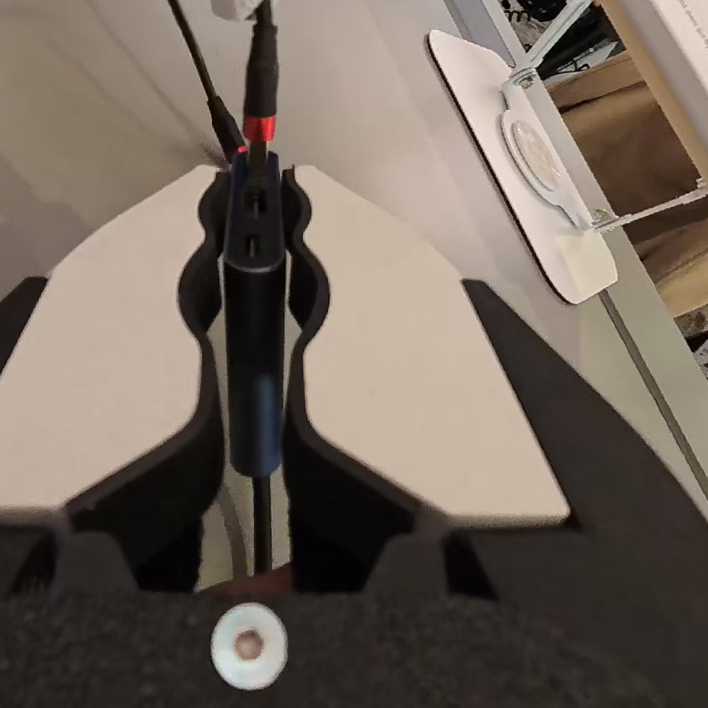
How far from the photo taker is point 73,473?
6.6cm

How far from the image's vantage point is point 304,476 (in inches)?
3.01

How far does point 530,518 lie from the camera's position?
7.2 cm

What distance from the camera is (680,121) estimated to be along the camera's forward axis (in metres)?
0.358

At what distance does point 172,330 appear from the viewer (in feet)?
0.272

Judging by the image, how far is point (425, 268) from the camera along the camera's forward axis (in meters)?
0.099

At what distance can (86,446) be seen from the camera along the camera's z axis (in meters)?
0.069

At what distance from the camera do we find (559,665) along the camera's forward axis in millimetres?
58
